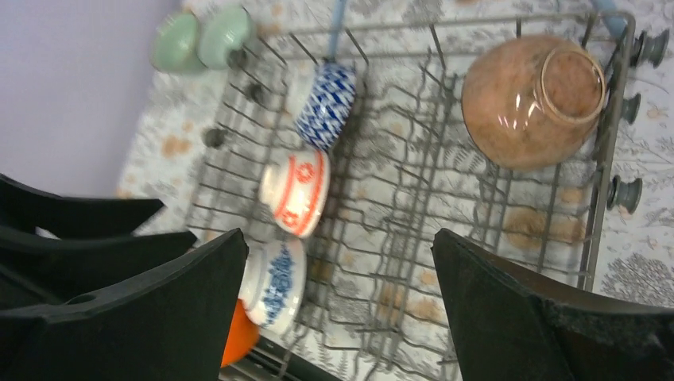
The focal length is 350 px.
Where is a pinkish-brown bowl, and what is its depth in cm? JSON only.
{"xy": [532, 98], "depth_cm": 28.0}
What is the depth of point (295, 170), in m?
0.393
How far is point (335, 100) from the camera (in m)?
0.395
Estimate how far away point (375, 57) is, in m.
0.486
